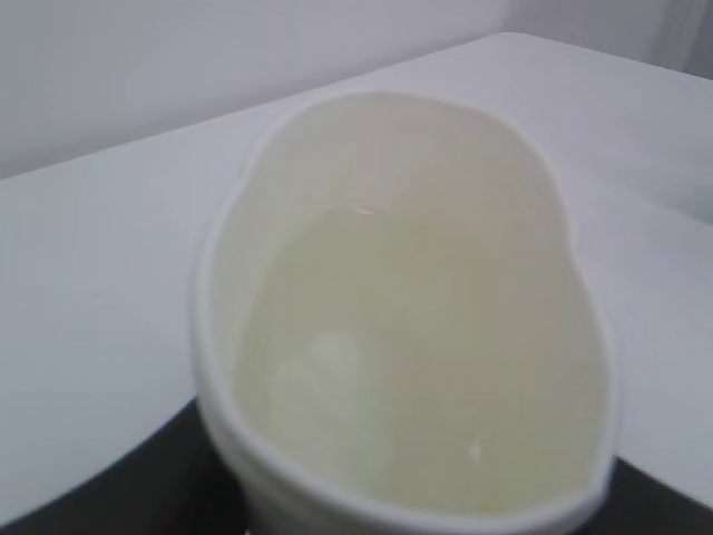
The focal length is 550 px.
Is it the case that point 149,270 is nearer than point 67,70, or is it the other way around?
point 149,270

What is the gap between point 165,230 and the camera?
0.961 feet

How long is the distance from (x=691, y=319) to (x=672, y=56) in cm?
136.0

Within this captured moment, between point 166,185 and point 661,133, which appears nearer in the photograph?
point 166,185

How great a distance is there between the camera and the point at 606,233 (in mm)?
318

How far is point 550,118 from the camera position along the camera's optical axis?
469 mm

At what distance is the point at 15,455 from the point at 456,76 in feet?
1.59

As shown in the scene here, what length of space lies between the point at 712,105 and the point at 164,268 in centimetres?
53.1

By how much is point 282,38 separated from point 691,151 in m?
0.33

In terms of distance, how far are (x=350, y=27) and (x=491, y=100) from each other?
0.460 feet

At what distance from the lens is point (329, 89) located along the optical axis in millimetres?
482

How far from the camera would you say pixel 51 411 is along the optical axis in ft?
0.65

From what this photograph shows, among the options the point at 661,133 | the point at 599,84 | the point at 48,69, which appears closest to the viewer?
the point at 48,69

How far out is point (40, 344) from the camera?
0.728ft

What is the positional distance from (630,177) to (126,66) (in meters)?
0.34

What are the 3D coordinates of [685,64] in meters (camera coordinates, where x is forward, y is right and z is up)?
(1.444, 0.859, 0.485)

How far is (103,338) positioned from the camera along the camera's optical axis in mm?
227

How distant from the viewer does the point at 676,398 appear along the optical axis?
219 millimetres

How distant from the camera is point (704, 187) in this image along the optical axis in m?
0.39

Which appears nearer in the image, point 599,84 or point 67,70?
point 67,70

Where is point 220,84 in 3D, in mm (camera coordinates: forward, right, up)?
(402, -100, 121)

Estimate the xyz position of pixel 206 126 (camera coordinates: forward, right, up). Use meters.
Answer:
(0.404, -0.110, 0.090)

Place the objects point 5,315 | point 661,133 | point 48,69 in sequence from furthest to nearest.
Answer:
1. point 661,133
2. point 48,69
3. point 5,315
